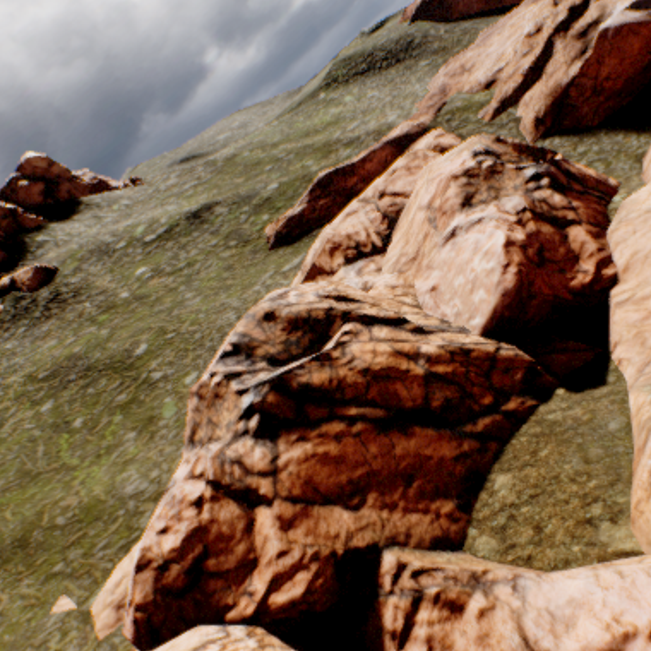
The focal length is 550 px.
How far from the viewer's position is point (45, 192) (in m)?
71.5

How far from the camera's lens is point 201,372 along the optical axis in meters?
34.4

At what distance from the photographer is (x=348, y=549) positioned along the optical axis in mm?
16988

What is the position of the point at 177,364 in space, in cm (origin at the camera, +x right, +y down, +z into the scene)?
(-905, 257, 3638)

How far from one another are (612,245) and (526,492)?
41.8 feet

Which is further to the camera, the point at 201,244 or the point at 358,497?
the point at 201,244

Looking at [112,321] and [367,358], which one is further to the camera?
[112,321]

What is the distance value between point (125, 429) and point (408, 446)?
66.3 feet

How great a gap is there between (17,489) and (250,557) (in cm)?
2051

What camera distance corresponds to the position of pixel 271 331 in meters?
23.6

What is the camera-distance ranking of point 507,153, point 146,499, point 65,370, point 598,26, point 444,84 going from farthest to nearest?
1. point 444,84
2. point 65,370
3. point 598,26
4. point 507,153
5. point 146,499

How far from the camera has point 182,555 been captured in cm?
1815

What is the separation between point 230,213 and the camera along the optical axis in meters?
55.1

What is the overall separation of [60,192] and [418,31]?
160 feet

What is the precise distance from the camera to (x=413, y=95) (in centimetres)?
6114

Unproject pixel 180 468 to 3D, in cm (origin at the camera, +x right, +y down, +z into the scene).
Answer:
(-537, 552, 2164)

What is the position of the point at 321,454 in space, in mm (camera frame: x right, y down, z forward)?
(-70, 4492, 18853)

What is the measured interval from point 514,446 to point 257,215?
1519 inches

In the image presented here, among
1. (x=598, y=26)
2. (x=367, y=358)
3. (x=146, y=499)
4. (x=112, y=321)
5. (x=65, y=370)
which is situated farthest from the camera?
(x=112, y=321)

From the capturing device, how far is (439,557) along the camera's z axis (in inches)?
654

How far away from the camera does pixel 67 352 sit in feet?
148

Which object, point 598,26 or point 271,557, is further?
point 598,26

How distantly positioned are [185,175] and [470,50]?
1417 inches
